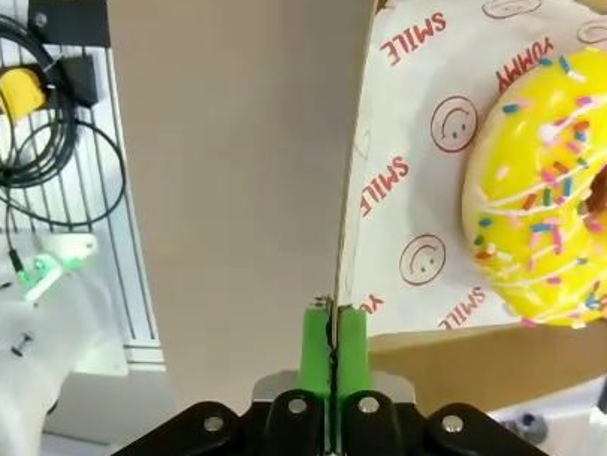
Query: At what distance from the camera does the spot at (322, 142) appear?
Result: 47.7 centimetres
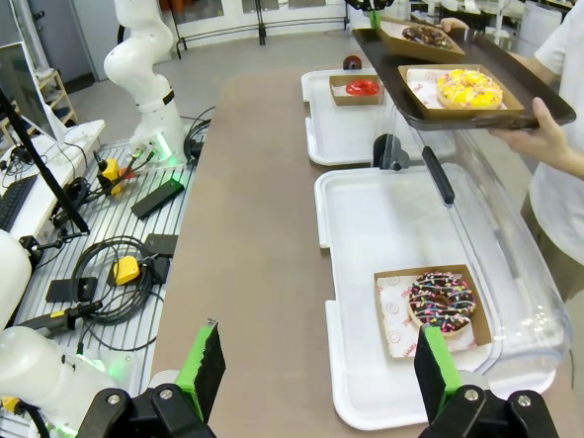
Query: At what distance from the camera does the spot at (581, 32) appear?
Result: 41.1 centimetres
